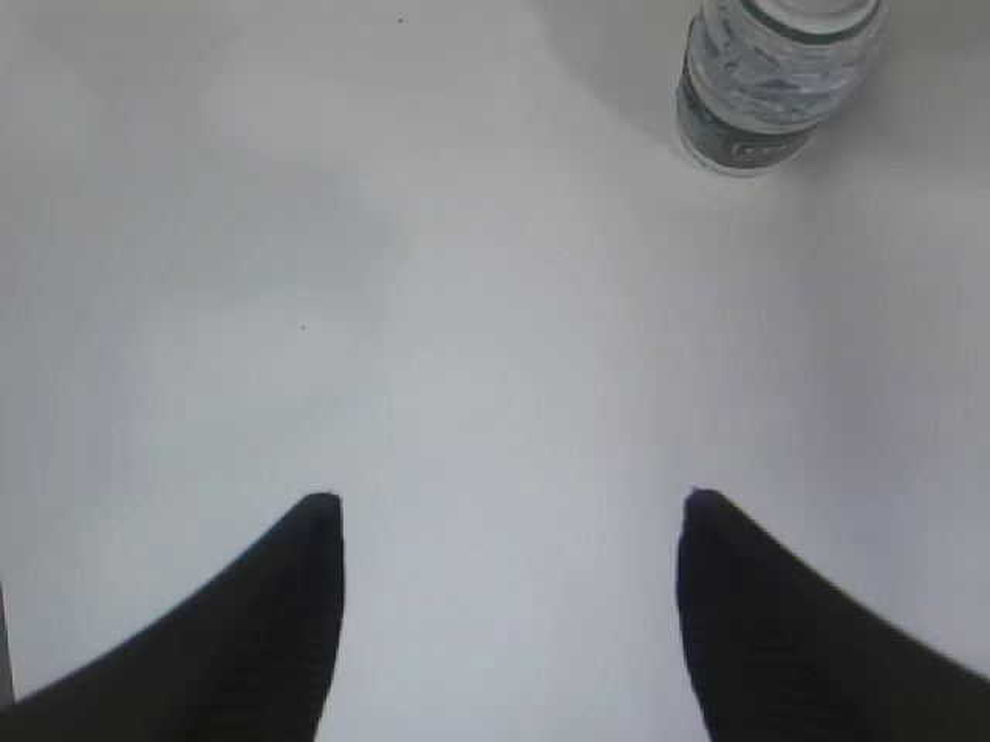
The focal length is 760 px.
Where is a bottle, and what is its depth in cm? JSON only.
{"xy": [771, 65], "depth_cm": 23.1}
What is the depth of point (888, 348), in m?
0.34
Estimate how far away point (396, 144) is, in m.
0.38
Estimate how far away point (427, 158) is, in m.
0.38
